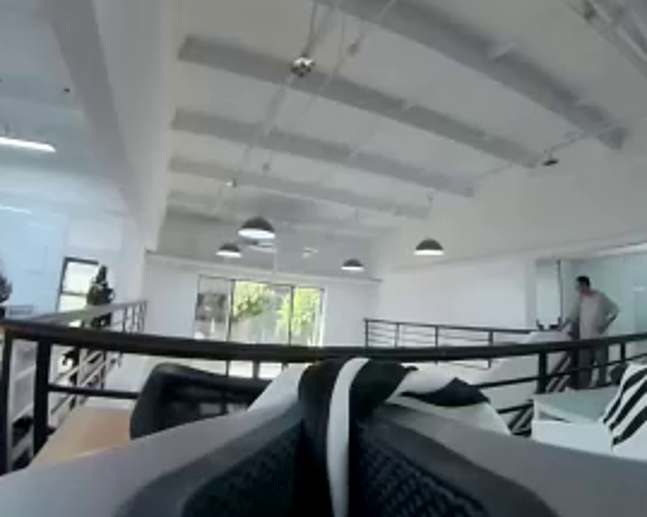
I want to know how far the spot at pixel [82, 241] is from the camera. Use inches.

About 191.7 in from the camera.

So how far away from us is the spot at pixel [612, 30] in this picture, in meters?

About 2.149 m.

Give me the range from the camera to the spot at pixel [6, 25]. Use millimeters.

2703 mm from the camera.

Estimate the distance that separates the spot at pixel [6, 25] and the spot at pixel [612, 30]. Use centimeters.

Estimated: 589.4 cm.

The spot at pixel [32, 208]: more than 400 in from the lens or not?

No.

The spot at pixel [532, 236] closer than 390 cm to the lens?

No.

